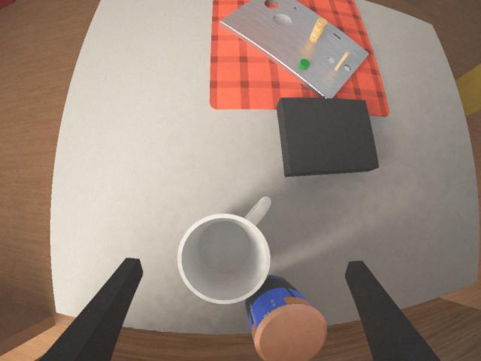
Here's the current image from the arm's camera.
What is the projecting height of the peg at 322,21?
Roughly 4.5 cm.
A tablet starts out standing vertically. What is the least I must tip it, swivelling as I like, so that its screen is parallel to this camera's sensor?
Roughly 81°.
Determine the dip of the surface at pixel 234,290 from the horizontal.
Roughly 89°.
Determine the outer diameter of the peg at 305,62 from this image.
Roughly 1.5 cm.
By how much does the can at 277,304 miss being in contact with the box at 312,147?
Roughly 12.8 cm.
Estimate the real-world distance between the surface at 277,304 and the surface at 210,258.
Roughly 12.6 cm.
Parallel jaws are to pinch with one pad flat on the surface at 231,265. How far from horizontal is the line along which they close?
Roughly 90°.
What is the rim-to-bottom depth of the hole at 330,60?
Roughly 0.4 cm.
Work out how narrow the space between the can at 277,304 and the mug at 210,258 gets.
Roughly 1.8 cm.
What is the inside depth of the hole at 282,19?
Roughly 0.6 cm.
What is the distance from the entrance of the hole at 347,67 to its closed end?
Roughly 0.6 cm.
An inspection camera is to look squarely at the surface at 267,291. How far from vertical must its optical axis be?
Roughly 90°.
